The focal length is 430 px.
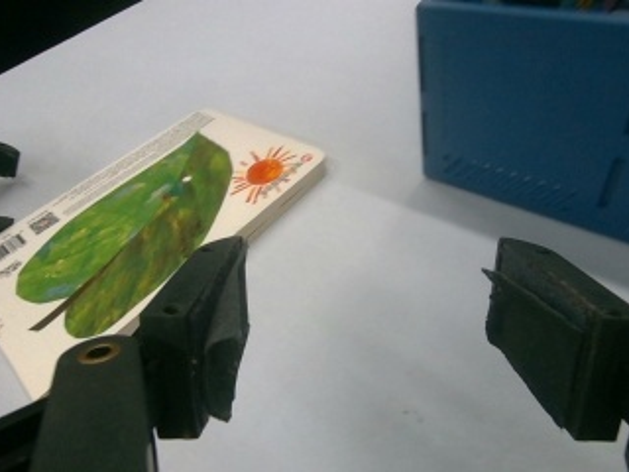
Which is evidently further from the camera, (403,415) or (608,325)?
(403,415)

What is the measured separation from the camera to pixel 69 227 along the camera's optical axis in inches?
9.79

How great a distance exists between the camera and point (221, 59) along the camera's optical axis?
392 mm

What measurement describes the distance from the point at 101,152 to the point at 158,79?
0.344 ft

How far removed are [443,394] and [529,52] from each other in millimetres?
128

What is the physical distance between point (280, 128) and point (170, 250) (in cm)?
11.9

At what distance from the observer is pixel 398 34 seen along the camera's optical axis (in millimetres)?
354

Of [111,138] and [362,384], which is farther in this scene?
[111,138]

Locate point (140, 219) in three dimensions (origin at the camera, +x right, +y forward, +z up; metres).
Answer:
(-0.096, 0.240, 0.009)

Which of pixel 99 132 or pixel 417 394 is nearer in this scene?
pixel 417 394

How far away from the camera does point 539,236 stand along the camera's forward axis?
0.19 m

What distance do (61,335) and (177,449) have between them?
8.3 centimetres

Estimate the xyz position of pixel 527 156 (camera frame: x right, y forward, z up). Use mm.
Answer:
(92, 179, 34)

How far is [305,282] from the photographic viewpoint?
20.2 cm

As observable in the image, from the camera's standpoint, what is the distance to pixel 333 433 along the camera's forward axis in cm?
15.4

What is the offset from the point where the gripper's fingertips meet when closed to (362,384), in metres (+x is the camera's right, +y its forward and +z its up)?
(0.006, 0.051, -0.050)

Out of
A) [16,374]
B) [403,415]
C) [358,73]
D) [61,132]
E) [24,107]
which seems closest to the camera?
[403,415]

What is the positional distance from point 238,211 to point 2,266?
13.4cm

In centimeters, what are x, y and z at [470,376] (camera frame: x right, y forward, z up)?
(5.8, 15.6, -5.2)

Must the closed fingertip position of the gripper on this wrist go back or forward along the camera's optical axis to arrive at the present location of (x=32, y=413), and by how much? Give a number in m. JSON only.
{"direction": "back", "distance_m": 0.053}

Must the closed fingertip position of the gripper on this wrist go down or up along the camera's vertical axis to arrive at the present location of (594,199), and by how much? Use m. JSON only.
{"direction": "up", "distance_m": 0.022}

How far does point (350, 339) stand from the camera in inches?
6.97

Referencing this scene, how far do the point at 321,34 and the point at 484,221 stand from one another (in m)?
0.26

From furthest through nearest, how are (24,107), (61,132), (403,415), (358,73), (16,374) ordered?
(24,107) > (61,132) > (358,73) > (16,374) > (403,415)

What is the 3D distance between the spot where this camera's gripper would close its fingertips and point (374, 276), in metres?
0.09

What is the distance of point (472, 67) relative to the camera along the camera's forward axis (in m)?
0.17

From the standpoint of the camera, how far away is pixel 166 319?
0.216 feet
